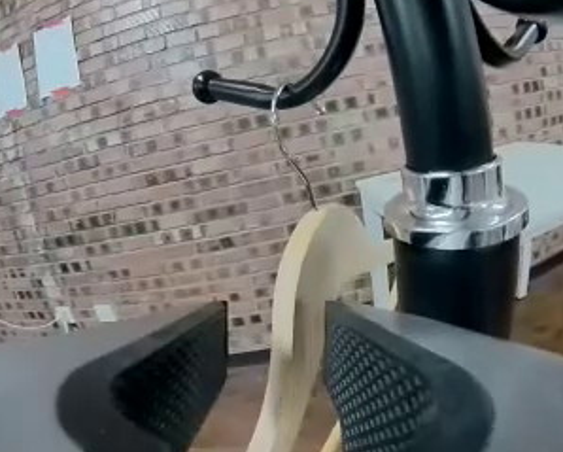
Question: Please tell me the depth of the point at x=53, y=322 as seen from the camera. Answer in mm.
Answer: 1183 millimetres

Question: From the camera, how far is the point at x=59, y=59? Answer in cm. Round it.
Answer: 81 centimetres

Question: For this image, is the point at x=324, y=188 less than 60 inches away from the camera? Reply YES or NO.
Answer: YES

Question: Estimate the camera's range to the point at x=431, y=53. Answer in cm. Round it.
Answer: 7 centimetres

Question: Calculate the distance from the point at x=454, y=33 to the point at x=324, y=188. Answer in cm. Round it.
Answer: 96 centimetres

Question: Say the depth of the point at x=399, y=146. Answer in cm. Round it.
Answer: 98 centimetres

